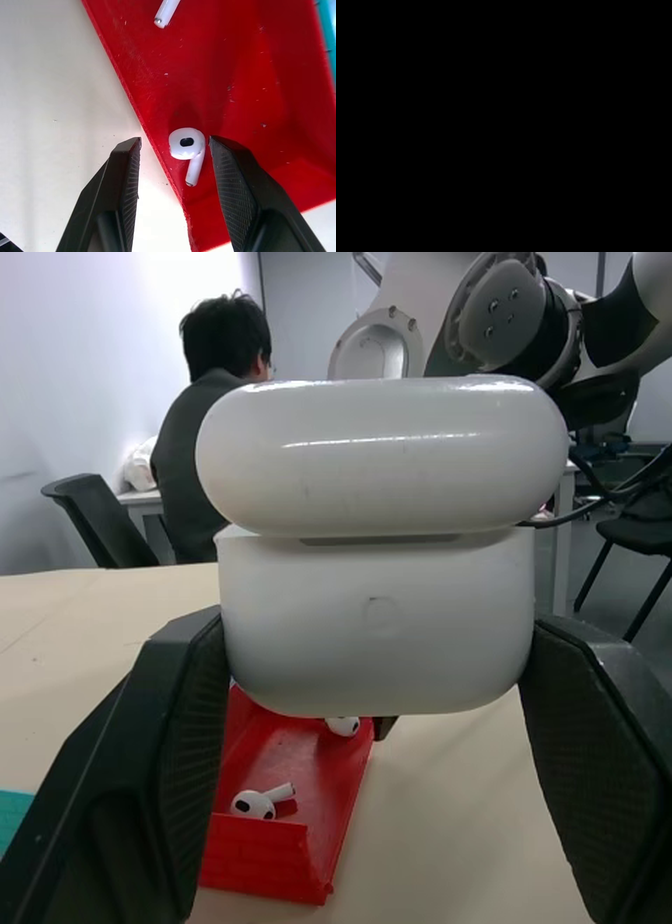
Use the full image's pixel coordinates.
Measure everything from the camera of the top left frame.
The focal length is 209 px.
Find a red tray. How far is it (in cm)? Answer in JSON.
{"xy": [273, 78], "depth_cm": 10.9}
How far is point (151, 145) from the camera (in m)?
0.116
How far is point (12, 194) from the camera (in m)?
0.126
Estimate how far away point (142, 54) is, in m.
0.103
